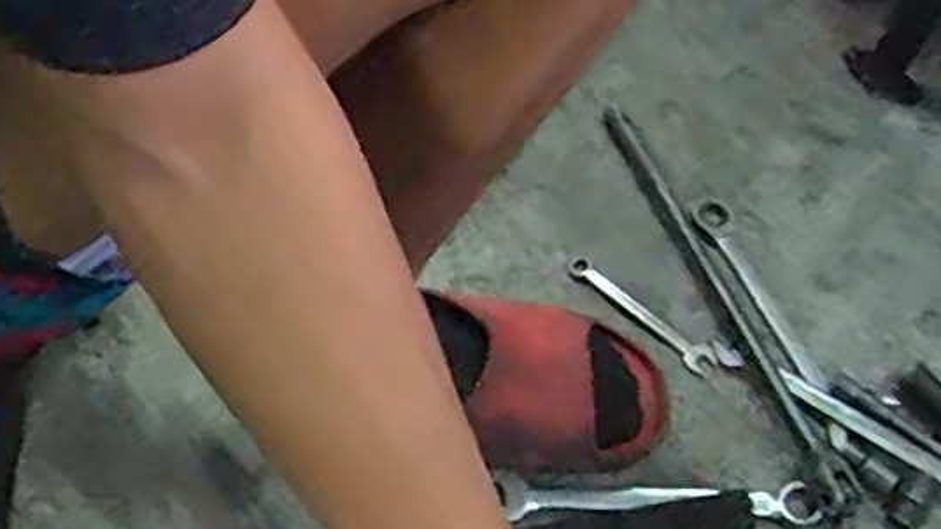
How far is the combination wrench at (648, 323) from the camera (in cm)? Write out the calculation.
Edges: (566, 269), (725, 371)
Physical span across the view ~ 13.9 cm
Span in pixels = sqrt((725 - 566)**2 + (371 - 269)**2) = 189 px
Focal length ~ 990 px
Depth = focal length * physical span / span in pixels = 990 * 13.9 / 189 = 72.8 cm
